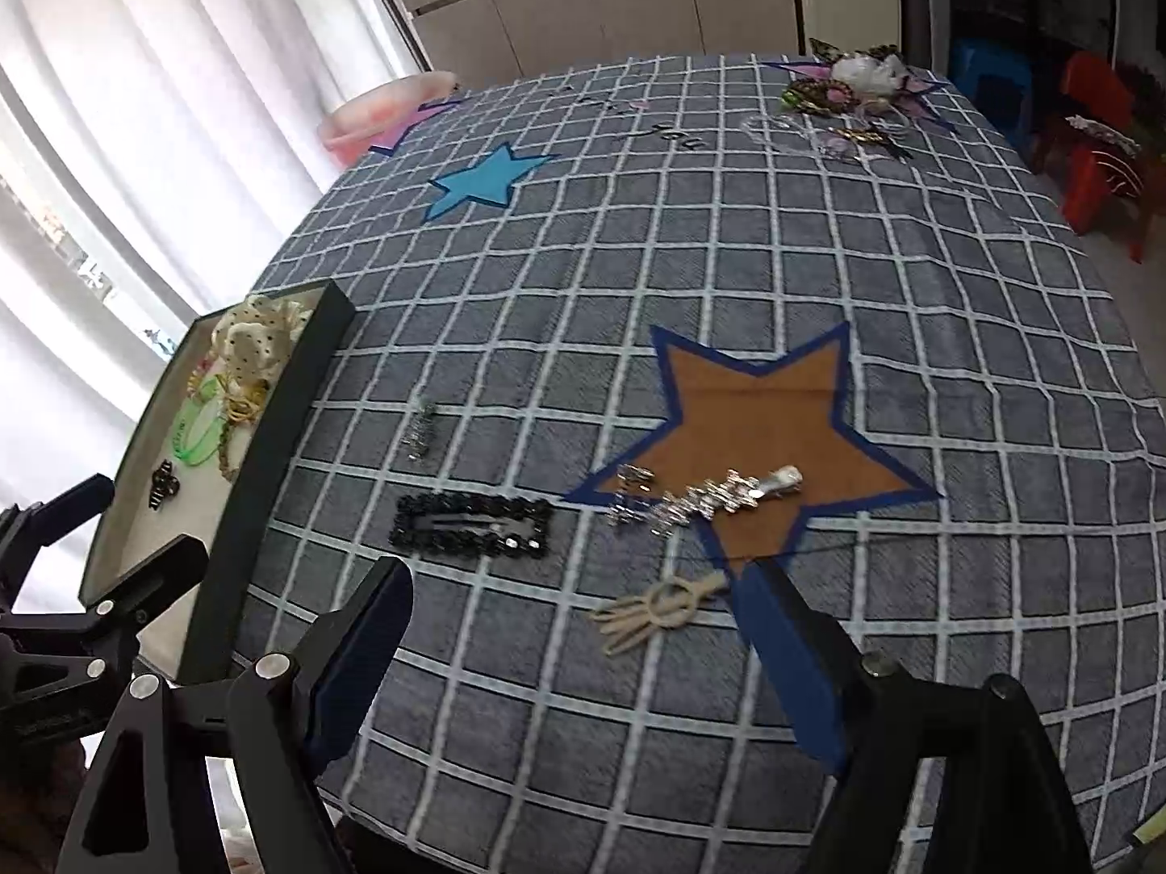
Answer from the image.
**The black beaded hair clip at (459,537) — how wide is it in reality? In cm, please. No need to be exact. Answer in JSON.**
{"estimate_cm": 3}

